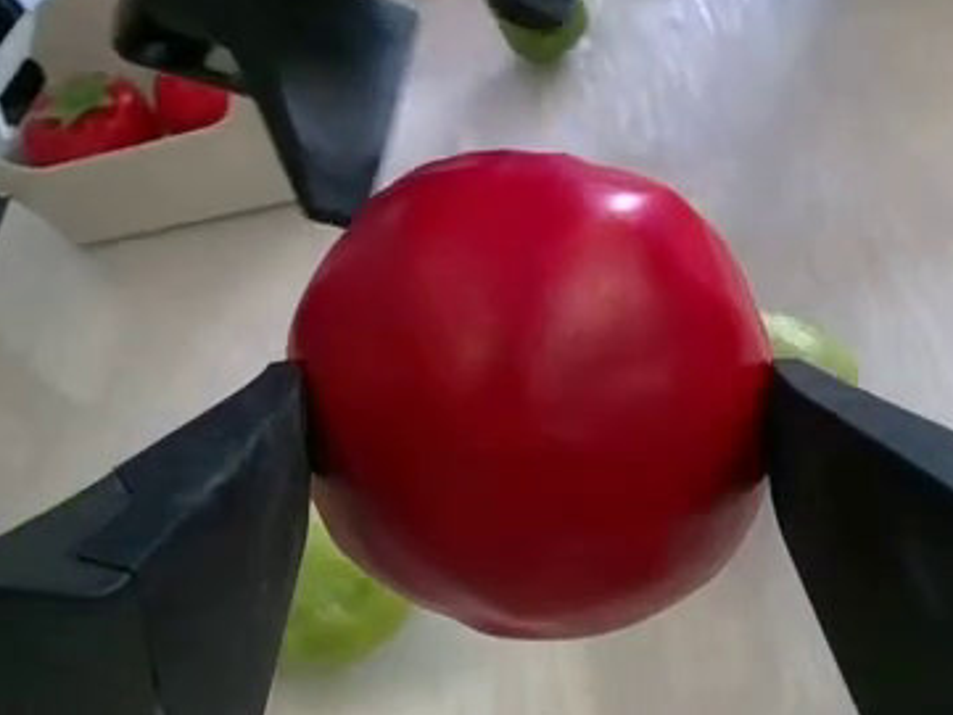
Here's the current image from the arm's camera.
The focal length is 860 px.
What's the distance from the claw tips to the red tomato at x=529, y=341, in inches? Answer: My estimate: 0.7 in.
